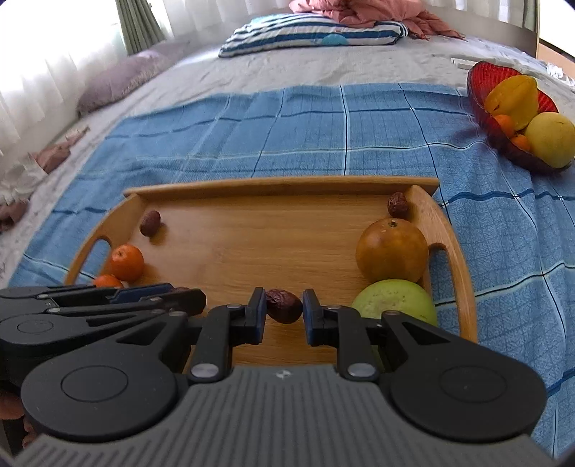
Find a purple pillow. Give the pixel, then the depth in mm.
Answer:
(122, 81), 907 mm

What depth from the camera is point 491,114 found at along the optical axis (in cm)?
27.3

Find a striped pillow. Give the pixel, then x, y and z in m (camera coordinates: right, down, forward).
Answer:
(312, 34), at (0.098, -0.669, 0.745)

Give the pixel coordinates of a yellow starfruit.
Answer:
(514, 100)

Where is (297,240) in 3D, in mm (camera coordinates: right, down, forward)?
(12, 10, 234)

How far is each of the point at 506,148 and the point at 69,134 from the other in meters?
1.33

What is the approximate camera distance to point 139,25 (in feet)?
3.31

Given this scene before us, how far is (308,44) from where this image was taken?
0.77 metres

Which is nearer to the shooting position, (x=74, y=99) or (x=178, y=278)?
(x=178, y=278)

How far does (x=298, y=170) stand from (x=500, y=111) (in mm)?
309

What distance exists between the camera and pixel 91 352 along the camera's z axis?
5.3 centimetres

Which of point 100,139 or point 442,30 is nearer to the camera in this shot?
point 100,139

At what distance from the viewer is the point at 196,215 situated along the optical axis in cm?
27.9

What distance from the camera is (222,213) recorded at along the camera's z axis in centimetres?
27.2

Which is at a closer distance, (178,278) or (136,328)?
(136,328)

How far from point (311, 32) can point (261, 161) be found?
73.4 centimetres

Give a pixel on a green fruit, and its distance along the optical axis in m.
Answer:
(395, 300), 0.130 m

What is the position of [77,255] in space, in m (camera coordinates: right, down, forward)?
(-0.228, 0.030, 0.229)

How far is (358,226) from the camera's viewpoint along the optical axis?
0.760 ft

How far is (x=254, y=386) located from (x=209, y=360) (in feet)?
0.05

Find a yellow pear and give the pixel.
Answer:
(550, 138)

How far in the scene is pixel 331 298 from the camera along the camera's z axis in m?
0.19

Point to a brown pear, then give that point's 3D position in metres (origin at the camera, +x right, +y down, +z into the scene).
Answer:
(391,250), at (0.068, 0.014, 0.161)
